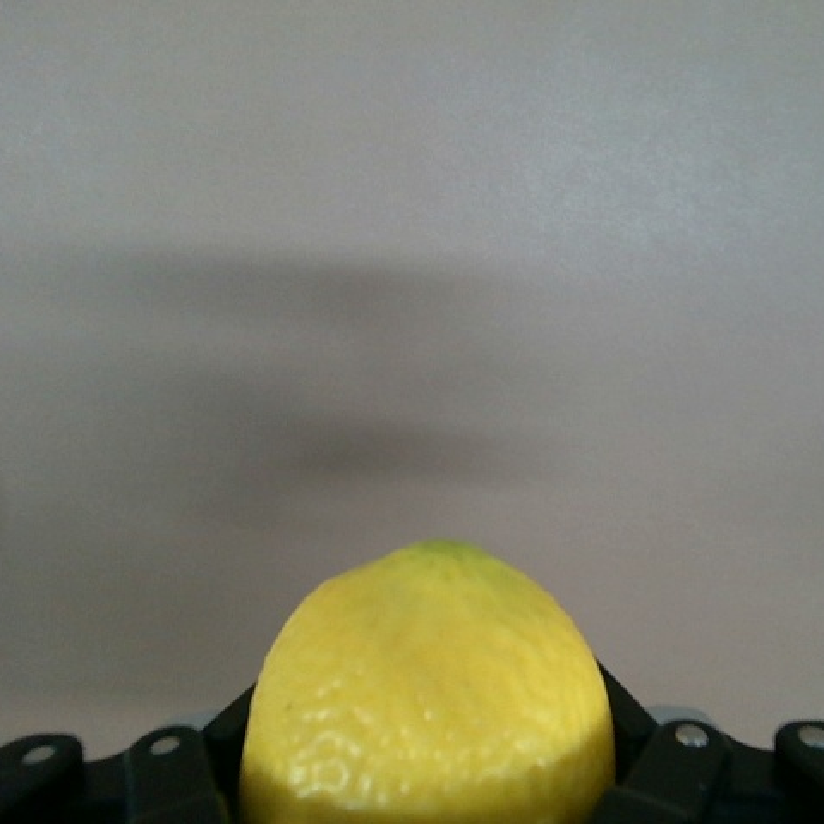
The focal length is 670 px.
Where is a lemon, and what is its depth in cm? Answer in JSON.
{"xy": [431, 690], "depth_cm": 11.5}
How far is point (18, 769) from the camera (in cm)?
10.1
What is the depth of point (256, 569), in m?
0.409
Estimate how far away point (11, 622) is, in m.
0.418
